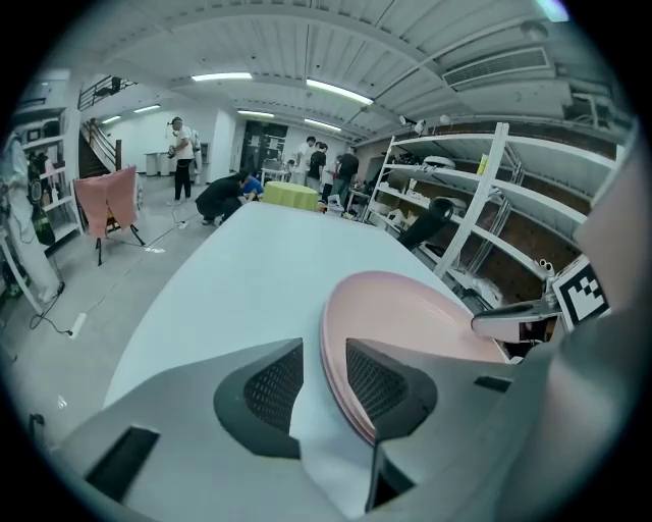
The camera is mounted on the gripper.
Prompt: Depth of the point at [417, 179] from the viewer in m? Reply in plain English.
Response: The photo places the point at [417, 179] at a depth of 2.40 m.

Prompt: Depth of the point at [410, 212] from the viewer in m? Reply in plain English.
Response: The photo places the point at [410, 212] at a depth of 1.84 m.

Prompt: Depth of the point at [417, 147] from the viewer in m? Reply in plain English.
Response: The photo places the point at [417, 147] at a depth of 1.90 m.

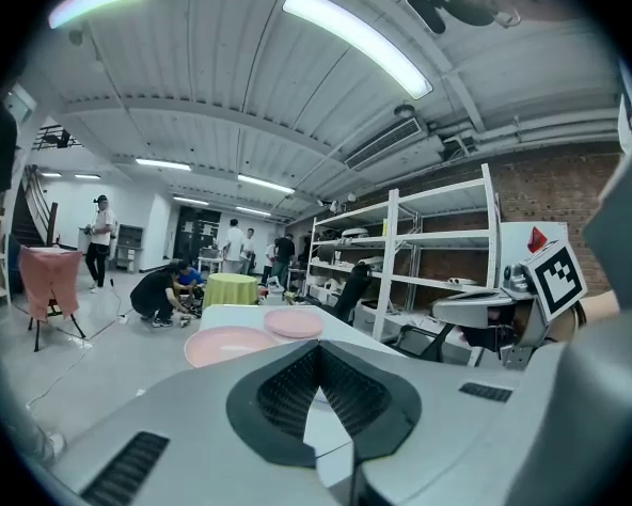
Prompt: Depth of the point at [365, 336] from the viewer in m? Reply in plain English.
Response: The photo places the point at [365, 336] at a depth of 0.61 m.

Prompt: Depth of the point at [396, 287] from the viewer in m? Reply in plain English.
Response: The photo places the point at [396, 287] at a depth of 2.17 m.

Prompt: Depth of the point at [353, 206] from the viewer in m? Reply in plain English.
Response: The photo places the point at [353, 206] at a depth of 3.36 m.

